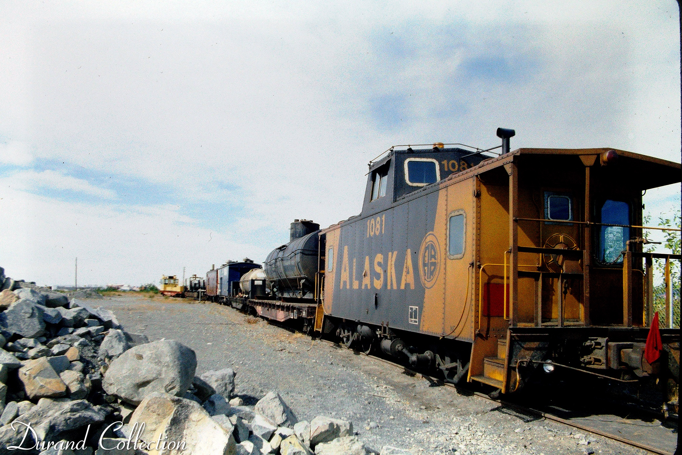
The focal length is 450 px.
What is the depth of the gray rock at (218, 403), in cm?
501.2
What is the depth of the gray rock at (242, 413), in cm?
493.0
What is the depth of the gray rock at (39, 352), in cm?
486.3
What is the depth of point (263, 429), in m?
4.426
